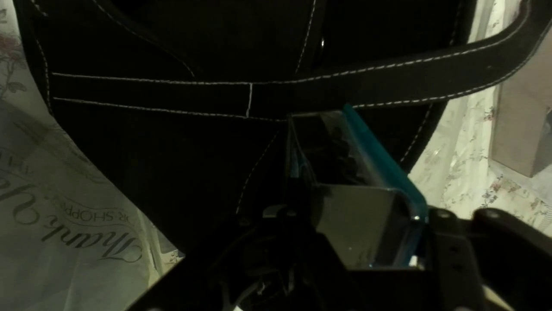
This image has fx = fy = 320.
pixel (388,243) observed depth = 5 in
depth of pixel (156,109) = 10 in
pixel (61,211) vs the white-stitched handle at (401,84) nearer = the white-stitched handle at (401,84)
range to pixel (395,188) = 5 in
measured depth of pixel (333,223) = 5 in
